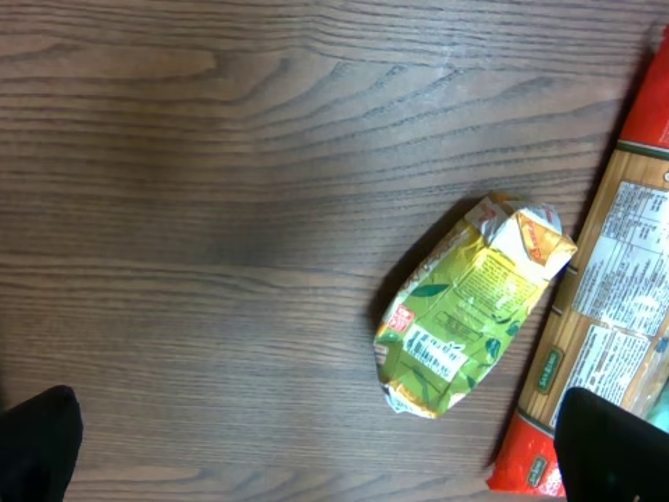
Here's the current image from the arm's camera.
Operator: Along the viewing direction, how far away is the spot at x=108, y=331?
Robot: approximately 29.4cm
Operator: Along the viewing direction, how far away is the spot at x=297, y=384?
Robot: approximately 31.5cm
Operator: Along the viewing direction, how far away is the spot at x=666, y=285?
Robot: approximately 25.9cm
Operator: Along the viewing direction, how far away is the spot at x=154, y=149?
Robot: approximately 25.8cm
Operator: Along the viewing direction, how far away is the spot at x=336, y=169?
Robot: approximately 26.8cm
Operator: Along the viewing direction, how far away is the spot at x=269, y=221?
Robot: approximately 27.6cm
